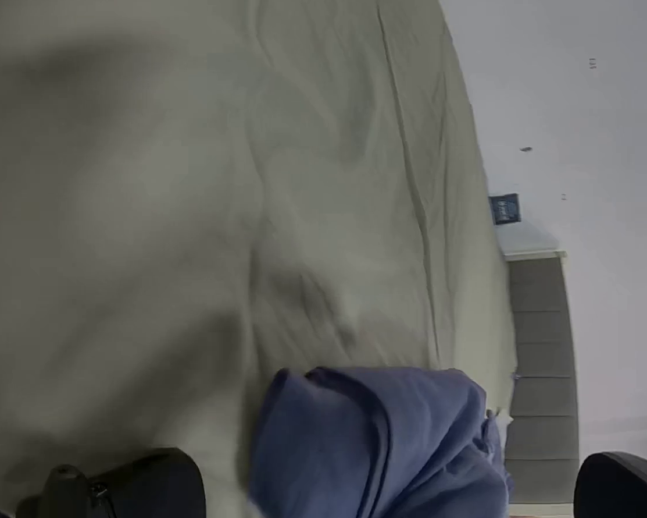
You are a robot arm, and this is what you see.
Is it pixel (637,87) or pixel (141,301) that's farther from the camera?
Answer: Pixel (637,87)
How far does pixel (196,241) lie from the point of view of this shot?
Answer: 3.7 inches
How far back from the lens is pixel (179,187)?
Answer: 3.5 inches
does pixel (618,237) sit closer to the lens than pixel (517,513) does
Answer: No
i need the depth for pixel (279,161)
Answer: 5.0 inches
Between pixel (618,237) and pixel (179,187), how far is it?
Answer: 71.5 inches
